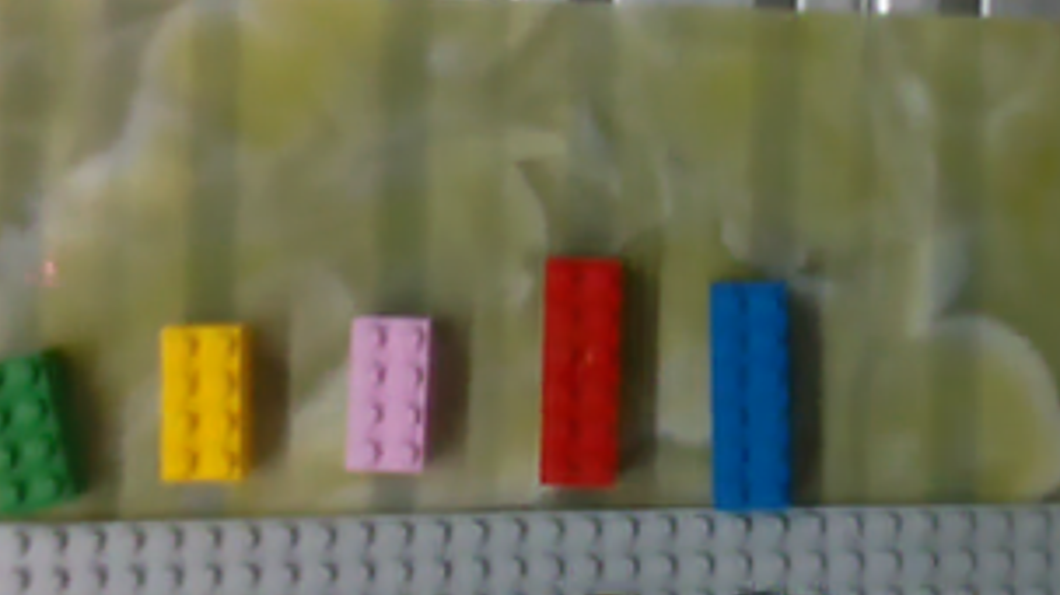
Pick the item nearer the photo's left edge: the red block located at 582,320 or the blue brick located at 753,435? the red block
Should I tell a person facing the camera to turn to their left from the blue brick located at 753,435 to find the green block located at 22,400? no
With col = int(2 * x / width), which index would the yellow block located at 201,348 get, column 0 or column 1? column 0
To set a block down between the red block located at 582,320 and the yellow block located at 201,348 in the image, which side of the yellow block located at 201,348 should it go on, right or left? right
